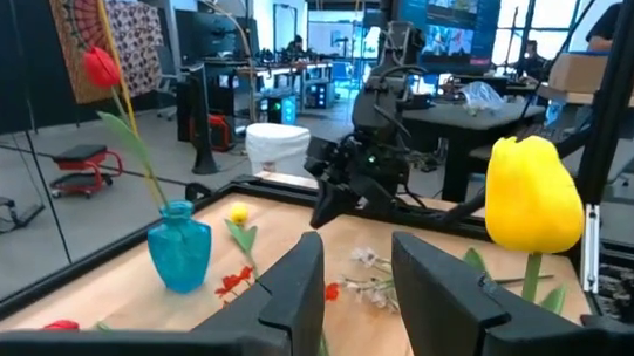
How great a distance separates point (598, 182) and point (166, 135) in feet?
18.342

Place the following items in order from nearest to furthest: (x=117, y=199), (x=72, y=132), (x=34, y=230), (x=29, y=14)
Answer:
(x=34, y=230), (x=117, y=199), (x=29, y=14), (x=72, y=132)

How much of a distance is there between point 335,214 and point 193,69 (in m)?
3.921

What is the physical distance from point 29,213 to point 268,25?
4128mm

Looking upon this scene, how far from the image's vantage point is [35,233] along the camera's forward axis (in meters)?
2.590

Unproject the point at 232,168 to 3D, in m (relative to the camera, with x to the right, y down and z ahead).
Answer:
(-0.952, -0.110, 4.303)

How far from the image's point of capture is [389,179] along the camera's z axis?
1.942ft

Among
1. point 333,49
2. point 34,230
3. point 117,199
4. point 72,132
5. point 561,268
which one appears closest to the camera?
point 561,268

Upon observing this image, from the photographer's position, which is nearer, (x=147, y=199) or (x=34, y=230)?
(x=34, y=230)

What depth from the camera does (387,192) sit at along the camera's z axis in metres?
0.553

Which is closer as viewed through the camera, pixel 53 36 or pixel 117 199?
pixel 117 199

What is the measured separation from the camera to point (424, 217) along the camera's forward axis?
80.7cm

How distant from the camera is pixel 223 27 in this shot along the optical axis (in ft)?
18.229

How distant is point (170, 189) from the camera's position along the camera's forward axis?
3.698 m

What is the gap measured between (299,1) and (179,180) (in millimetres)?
3434

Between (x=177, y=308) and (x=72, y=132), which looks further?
(x=72, y=132)

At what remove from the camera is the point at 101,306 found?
0.517m

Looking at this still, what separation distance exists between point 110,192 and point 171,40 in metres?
3.079

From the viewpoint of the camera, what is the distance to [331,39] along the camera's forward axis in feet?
18.389

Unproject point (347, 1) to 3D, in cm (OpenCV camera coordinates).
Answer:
(44.8, -258.5, 560.4)

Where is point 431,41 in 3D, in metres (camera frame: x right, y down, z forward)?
(0.421, -0.500, 1.395)

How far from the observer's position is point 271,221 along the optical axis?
2.656 ft

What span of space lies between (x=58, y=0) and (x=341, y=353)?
4.844 m
